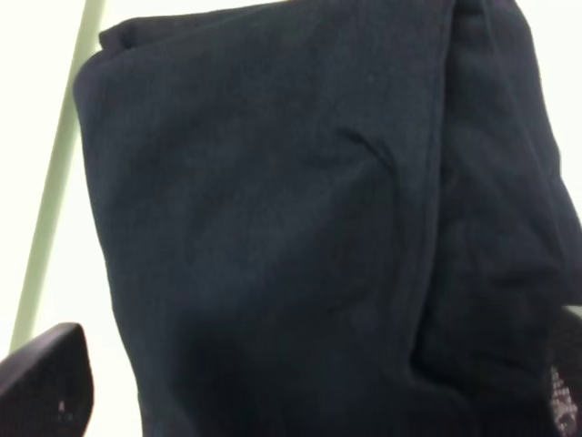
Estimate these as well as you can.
[request] Give me the depth of the spot at (31,333).
[reply] 24.7 cm.
[request] The spot at (573,186): more than 10 cm from the lens or not?
[reply] Yes.
[request] In this picture, how far from the camera is the spot at (117,355)?
[reply] 25.0 cm.
[request] The spot at (121,362) is how far from the camera?
[reply] 25.0 cm.
[request] From where this photo was taken, how far away is the spot at (580,57)?
[reply] 25.2 cm.
[request] What is the Euclidean distance between the spot at (31,333) and the spot at (117,355)?
[reply] 3.9 cm.
[request] What is the distance between the camera and the spot at (65,280)?
[reply] 24.9 cm.
[request] Roughly how far is the spot at (573,186) from the spot at (121,362) in the actual scene?
[reply] 21.8 cm.
